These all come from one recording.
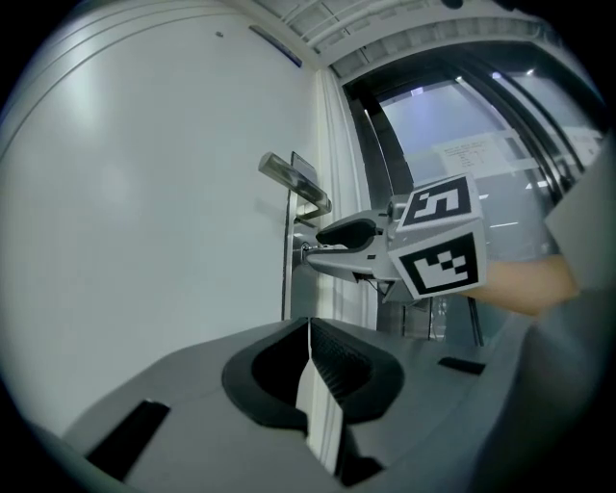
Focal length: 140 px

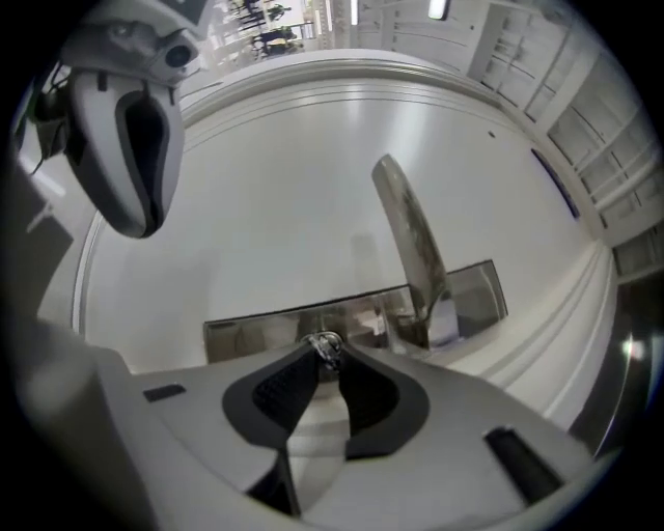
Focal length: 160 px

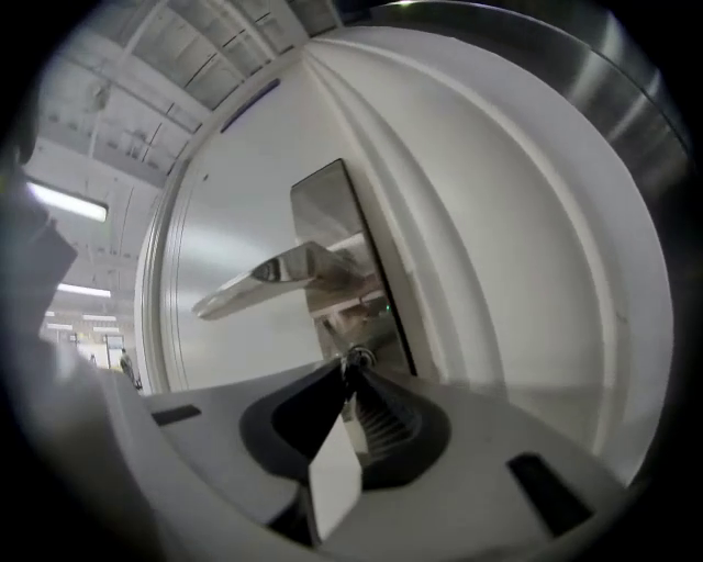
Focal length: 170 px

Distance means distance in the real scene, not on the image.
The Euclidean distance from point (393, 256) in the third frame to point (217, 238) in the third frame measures 29.1 cm.
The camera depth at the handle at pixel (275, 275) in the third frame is 8.7 cm.
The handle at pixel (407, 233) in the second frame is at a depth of 8.9 cm.
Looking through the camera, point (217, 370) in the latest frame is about 20.1 cm away.
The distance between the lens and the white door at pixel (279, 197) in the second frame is 18.2 cm.
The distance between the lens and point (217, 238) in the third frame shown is 23.9 cm.
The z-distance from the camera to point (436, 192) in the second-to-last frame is 16.9 cm.
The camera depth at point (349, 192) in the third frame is 14.5 cm.
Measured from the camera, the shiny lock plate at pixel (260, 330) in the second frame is 13.0 cm away.
